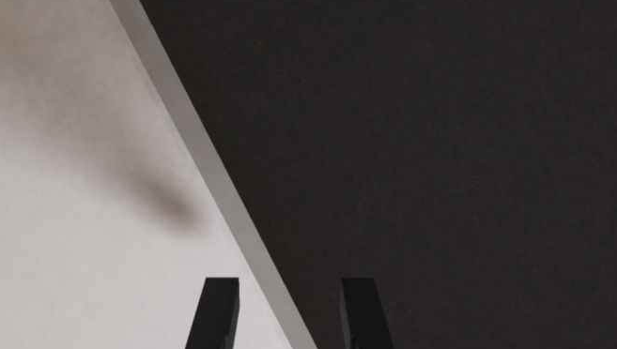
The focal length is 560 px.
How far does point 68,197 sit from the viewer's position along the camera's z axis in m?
0.195

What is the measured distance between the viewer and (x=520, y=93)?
797 millimetres

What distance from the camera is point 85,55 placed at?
7.04 inches

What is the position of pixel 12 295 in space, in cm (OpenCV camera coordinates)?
(-11.2, 4.6, 21.0)

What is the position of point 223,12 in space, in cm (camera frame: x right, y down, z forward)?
(-11.9, -22.8, 78.7)

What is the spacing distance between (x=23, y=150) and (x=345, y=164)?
0.674m

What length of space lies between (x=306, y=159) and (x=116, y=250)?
653 mm

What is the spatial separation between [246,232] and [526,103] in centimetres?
68.5

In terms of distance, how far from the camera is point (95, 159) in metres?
0.190

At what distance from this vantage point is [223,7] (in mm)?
785

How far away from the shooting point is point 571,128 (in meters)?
0.808

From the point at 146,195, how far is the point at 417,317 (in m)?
0.798

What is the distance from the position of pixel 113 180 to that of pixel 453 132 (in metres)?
0.690

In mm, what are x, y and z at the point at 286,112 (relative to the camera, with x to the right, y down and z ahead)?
(-32, -92, 827)

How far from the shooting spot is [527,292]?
89.4cm

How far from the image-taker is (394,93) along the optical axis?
80.8 centimetres

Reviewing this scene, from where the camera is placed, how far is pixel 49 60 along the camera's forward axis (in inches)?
7.09
